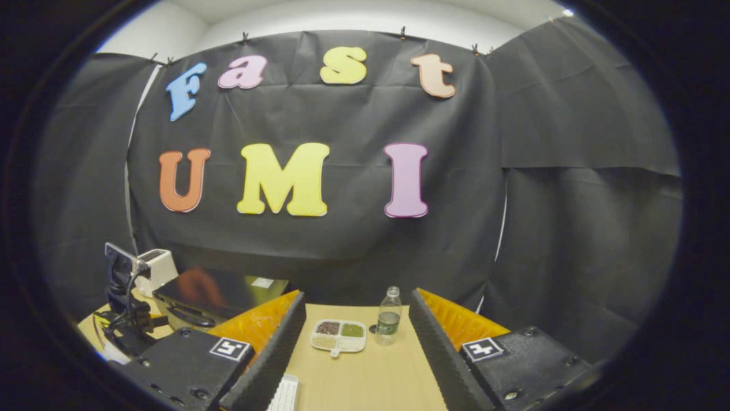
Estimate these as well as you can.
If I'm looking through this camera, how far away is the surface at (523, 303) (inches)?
23 in
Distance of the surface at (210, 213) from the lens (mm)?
705 mm
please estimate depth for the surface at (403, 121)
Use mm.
759 mm
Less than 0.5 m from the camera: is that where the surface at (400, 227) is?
No
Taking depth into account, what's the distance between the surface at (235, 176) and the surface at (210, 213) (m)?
0.20 m
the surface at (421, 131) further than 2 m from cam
No
